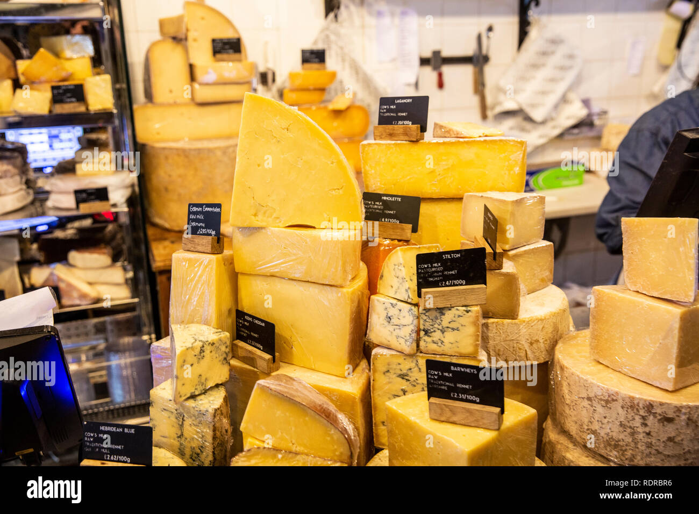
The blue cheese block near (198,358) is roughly seven centimetres across.
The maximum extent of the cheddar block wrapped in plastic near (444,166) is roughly twenty-two centimetres.
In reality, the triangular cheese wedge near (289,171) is eighteen centimetres wide.
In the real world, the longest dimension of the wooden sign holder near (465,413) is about seven centimetres.
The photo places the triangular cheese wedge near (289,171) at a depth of ninety centimetres.
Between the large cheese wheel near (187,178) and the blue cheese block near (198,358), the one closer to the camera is the blue cheese block.
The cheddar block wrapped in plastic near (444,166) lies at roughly one hundred one centimetres from the camera.
